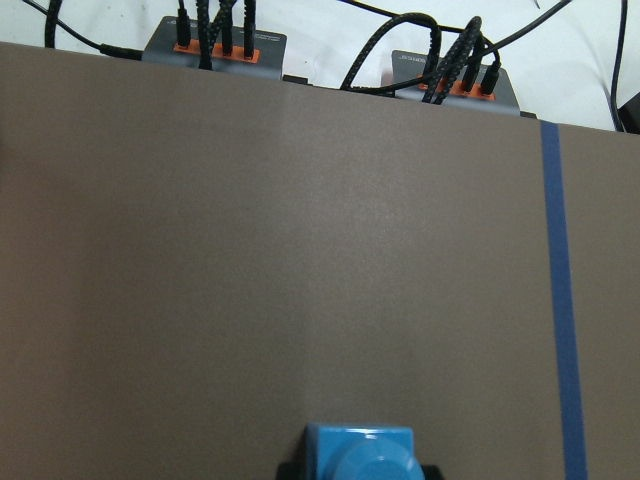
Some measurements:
The photo places the point at <115, 17> at a depth of 362 mm.
The point at <21, 278> appears at a camera distance of 185 mm.
The distance separating the point at <472, 137> and the point at <309, 104> is roughly 85 mm.
From the viewpoint of this photo, the point at <599, 138> is 249 mm away.
Taking depth into account, the point at <599, 138> and the point at <21, 278> are 286 mm apart.
The depth of the point at <309, 104> is 231 mm.
